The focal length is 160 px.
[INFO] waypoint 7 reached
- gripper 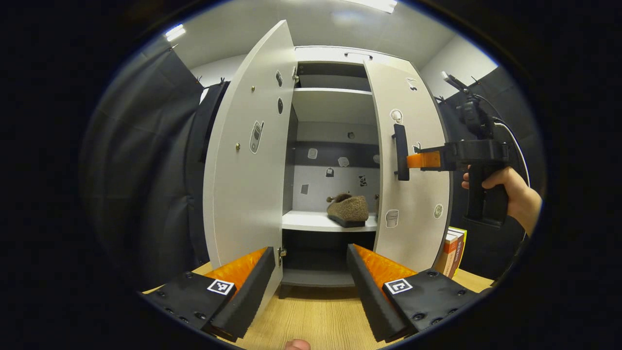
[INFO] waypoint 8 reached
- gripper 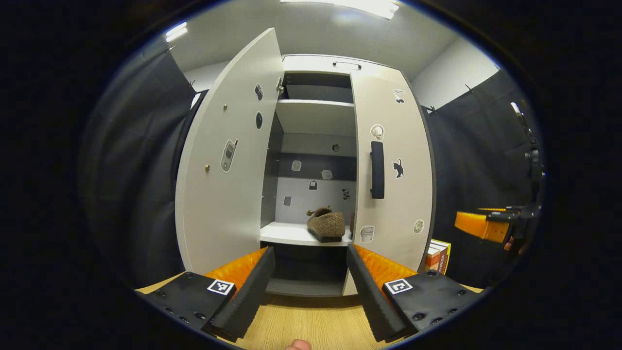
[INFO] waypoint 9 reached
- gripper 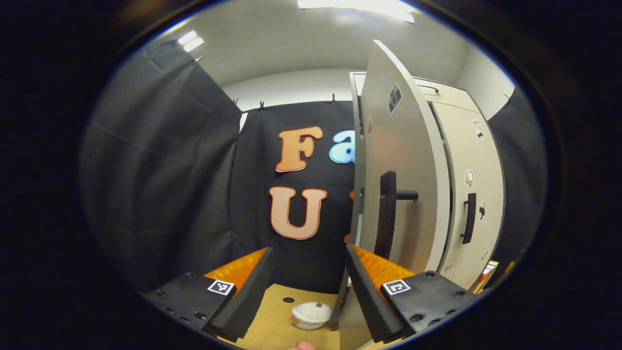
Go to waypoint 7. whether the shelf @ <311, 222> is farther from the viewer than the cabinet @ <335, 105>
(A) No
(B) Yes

A

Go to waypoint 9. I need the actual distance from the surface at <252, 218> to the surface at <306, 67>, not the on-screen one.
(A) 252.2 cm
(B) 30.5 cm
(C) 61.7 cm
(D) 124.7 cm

A

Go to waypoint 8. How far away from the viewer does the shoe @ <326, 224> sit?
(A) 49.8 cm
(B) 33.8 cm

B

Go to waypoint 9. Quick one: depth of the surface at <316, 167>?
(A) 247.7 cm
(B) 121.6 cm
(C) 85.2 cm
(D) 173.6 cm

C

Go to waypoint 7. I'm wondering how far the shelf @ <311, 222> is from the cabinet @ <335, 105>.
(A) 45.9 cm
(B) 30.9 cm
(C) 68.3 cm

A

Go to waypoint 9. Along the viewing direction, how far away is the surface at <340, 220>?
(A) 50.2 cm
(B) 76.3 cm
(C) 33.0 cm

B

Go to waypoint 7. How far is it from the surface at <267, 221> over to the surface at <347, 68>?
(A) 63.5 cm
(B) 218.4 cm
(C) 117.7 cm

A

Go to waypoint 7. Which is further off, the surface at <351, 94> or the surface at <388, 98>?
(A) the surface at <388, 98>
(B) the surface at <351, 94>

B

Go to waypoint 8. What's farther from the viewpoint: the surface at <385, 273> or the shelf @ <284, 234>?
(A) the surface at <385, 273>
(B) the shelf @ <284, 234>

B

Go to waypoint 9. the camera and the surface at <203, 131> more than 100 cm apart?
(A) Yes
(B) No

B

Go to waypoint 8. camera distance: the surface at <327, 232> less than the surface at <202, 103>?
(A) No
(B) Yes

A

